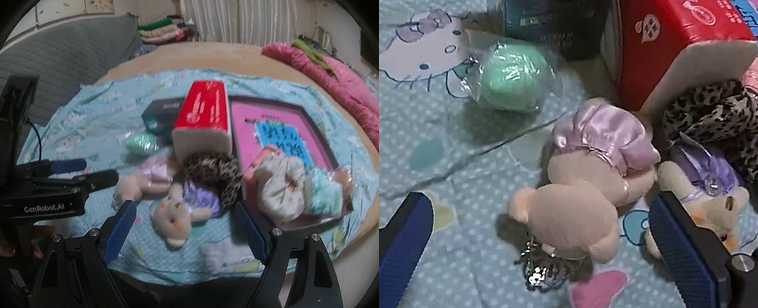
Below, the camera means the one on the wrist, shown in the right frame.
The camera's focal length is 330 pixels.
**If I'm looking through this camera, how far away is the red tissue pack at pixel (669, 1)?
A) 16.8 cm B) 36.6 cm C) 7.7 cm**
A) 16.8 cm

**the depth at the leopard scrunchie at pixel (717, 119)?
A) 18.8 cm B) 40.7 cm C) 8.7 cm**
A) 18.8 cm

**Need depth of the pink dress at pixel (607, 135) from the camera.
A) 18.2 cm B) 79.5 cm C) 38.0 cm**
A) 18.2 cm

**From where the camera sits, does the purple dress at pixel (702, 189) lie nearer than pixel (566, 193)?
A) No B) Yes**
A) No

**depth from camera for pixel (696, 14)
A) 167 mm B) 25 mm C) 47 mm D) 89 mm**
A) 167 mm

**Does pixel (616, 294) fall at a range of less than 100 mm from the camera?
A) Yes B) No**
B) No

